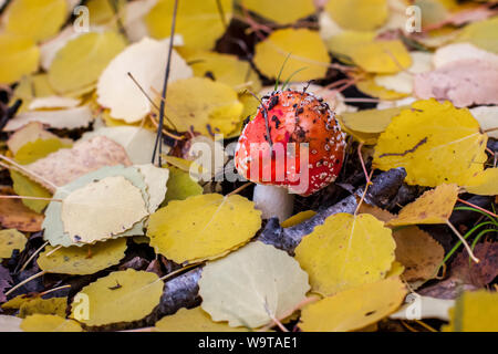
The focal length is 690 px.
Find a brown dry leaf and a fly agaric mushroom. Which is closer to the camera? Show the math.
Brown dry leaf: pixel (78, 162), depth ≈ 37.6 cm
Fly agaric mushroom: pixel (289, 149), depth ≈ 30.3 cm
Comparison: 30.3 < 37.6
Closer to the camera: fly agaric mushroom
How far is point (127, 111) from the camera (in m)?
0.406
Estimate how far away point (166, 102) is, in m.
0.392
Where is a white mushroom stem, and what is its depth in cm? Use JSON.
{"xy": [273, 201], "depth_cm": 33.9}
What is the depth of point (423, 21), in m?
0.484
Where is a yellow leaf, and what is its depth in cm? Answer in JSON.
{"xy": [203, 227], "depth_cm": 31.8}
